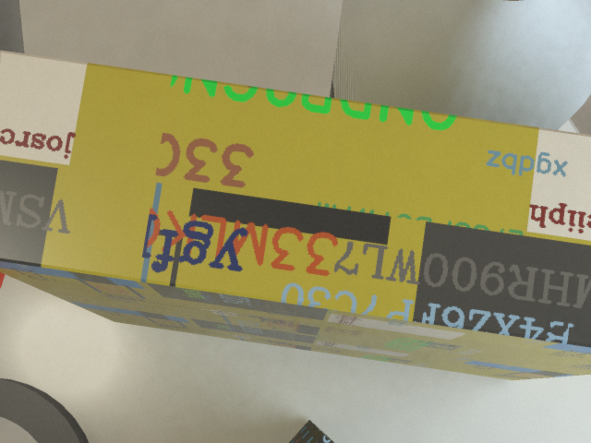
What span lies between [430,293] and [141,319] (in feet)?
0.800

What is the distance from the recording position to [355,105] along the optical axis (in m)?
0.332

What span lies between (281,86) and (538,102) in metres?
0.270

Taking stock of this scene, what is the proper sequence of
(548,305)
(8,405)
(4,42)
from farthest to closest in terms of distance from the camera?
1. (8,405)
2. (4,42)
3. (548,305)

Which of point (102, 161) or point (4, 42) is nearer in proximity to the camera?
point (102, 161)

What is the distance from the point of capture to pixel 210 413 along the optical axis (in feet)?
1.984

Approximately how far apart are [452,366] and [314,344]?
6.7cm

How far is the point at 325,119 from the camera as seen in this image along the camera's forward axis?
33.1 centimetres

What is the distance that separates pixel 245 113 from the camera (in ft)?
1.087

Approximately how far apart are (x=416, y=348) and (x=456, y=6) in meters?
0.150

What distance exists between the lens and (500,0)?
330 mm

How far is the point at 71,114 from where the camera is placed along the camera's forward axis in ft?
1.086

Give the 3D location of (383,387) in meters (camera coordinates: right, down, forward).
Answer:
(0.044, 0.083, 0.607)

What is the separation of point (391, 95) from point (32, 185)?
0.119 meters

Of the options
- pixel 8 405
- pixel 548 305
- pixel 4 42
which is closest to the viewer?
pixel 548 305

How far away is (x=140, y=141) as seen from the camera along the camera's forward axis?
13.00 inches

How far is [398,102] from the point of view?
38.2 centimetres

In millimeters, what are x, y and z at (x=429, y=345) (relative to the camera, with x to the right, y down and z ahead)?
(46, 43, 419)

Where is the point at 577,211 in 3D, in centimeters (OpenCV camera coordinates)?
(7.6, -0.3, 32.8)

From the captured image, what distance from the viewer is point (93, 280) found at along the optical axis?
1.130 feet

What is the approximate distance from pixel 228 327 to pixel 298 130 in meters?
0.180

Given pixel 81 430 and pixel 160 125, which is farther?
pixel 81 430
